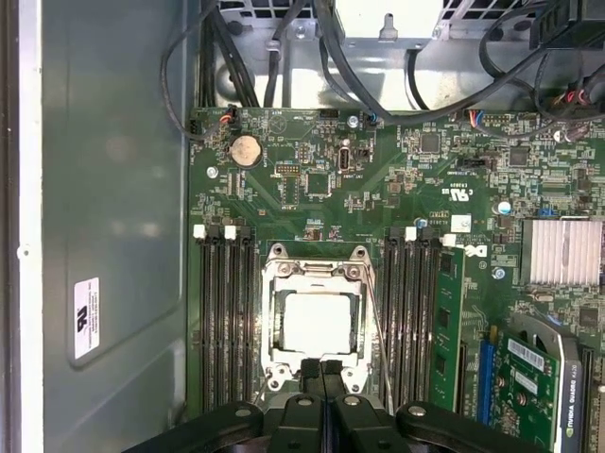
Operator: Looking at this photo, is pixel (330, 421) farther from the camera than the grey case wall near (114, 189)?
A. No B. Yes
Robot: A
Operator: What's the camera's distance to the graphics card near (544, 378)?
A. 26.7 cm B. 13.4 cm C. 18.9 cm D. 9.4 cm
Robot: C
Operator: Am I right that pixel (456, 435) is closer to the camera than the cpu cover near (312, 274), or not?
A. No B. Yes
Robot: B
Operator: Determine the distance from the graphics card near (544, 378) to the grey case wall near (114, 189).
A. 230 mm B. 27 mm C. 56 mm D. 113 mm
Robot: A
